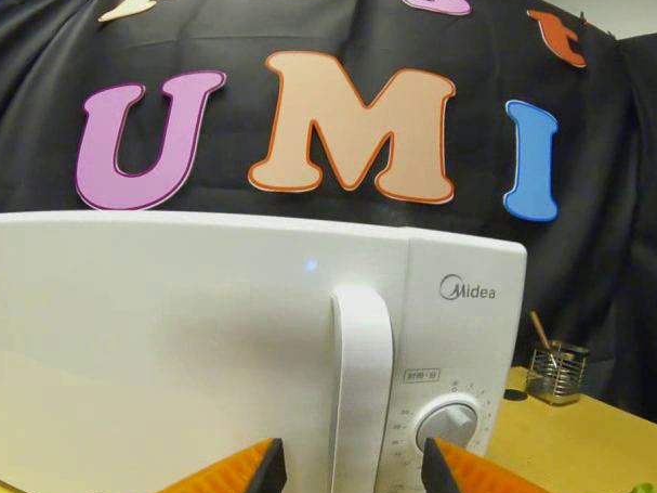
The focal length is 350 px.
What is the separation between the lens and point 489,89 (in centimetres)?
58.9

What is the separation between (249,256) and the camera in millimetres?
142

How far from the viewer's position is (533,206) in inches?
22.88

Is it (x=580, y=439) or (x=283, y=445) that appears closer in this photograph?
(x=283, y=445)

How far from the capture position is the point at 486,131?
584mm

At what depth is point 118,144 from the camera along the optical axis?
0.52 meters

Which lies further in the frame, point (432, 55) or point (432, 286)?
point (432, 55)

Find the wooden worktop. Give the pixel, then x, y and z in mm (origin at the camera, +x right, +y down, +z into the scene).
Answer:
(614,453), at (344, 264, 232)

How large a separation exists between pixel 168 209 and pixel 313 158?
0.25 m

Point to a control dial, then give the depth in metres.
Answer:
(448, 424), 0.147 metres

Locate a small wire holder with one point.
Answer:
(557, 372)

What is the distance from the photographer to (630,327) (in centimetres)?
59.5

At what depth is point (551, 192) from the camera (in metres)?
0.59

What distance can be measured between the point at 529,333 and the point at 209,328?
65.6 centimetres

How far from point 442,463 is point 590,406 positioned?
0.50 metres

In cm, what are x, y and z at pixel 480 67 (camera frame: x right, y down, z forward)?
(30.4, -44.6, 59.4)

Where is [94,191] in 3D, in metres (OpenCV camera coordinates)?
(-0.416, -0.129, 0.511)

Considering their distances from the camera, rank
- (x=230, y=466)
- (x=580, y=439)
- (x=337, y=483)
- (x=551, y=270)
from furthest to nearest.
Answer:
(x=551, y=270) → (x=580, y=439) → (x=337, y=483) → (x=230, y=466)

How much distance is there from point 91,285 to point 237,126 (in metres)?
0.46

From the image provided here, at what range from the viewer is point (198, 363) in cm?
13.7
